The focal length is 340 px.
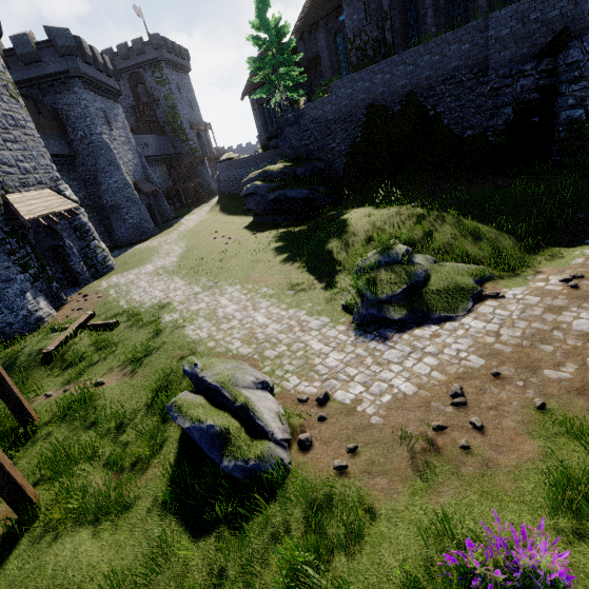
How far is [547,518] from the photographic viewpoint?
3943 mm

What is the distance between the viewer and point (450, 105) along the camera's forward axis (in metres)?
16.9

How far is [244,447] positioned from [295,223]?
62.7ft

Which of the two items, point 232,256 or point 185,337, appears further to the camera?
point 232,256

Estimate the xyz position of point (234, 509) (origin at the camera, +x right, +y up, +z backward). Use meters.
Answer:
(-0.89, -3.22, -5.05)

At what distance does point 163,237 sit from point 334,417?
94.7ft

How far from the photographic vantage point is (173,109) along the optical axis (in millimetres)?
53386

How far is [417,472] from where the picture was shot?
501cm

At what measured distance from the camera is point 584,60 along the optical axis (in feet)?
40.3

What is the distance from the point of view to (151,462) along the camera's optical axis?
21.4 ft

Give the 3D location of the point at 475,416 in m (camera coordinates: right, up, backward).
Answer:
(3.10, -2.08, -5.68)

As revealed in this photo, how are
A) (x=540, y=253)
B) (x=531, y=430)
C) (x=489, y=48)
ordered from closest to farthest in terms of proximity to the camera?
(x=531, y=430)
(x=540, y=253)
(x=489, y=48)

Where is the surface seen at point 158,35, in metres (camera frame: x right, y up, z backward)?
(-19.53, 37.37, -49.31)

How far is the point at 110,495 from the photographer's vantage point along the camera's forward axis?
573cm

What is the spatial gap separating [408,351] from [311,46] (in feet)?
111

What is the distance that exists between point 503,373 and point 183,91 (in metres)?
65.2

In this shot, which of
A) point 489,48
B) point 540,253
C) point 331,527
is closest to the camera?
point 331,527

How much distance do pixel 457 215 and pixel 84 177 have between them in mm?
32266

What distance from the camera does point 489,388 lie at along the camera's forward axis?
6.17 meters

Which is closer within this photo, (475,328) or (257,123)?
(475,328)

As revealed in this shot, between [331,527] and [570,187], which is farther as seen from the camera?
[570,187]

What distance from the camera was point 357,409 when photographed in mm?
6443

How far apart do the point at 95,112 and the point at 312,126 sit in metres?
20.0
